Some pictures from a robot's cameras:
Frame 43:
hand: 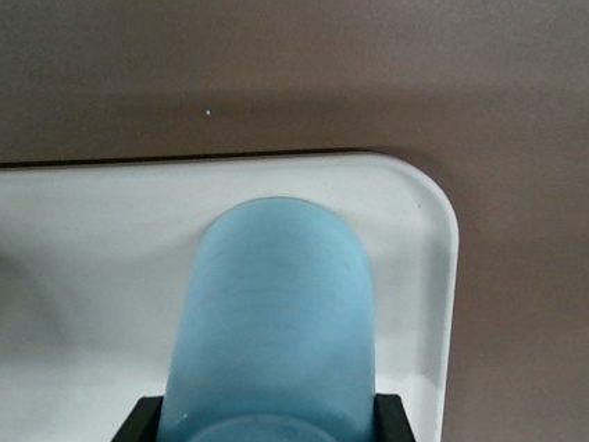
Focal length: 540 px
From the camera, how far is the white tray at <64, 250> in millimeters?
202 millimeters.
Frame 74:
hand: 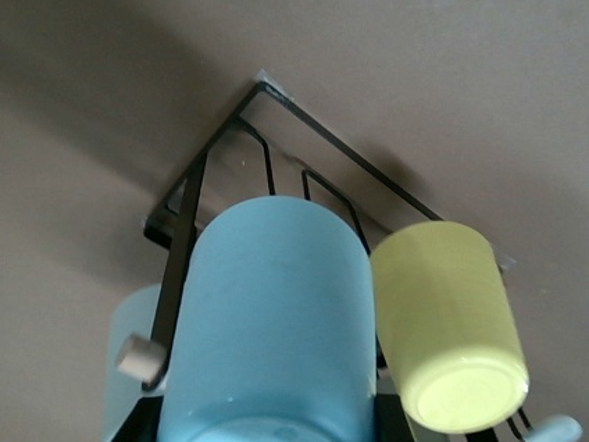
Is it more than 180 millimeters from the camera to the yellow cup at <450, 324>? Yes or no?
Yes.
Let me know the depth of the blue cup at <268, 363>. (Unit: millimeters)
132 millimeters.
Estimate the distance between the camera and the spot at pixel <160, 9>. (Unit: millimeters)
295 millimeters.
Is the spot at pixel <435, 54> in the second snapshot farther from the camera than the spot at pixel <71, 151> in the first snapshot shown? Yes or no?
Yes.
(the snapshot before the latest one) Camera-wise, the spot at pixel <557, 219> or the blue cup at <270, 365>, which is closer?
The blue cup at <270, 365>.
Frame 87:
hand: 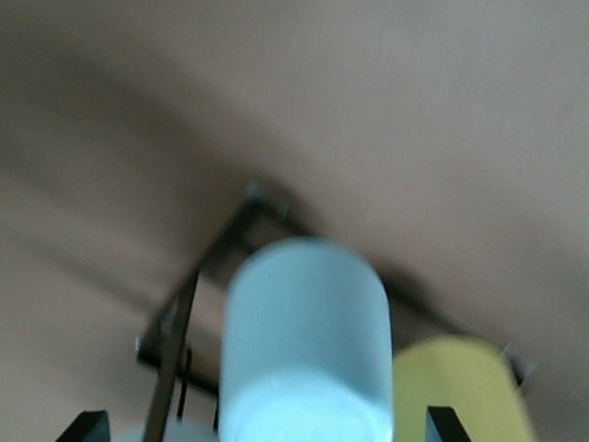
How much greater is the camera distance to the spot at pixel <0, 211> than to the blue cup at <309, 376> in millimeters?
133 millimeters.
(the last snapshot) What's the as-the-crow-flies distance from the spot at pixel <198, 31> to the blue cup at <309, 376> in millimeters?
182 millimeters.
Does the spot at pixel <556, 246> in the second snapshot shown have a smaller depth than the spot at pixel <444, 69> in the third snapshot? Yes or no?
No.
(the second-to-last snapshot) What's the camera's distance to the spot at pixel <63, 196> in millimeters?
357 millimeters.
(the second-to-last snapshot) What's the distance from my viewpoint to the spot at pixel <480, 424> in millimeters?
258 millimeters.
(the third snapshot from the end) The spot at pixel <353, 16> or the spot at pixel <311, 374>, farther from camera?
The spot at pixel <353, 16>.
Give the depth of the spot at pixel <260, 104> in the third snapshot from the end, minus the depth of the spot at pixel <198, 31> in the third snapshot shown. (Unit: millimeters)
-90 millimeters.
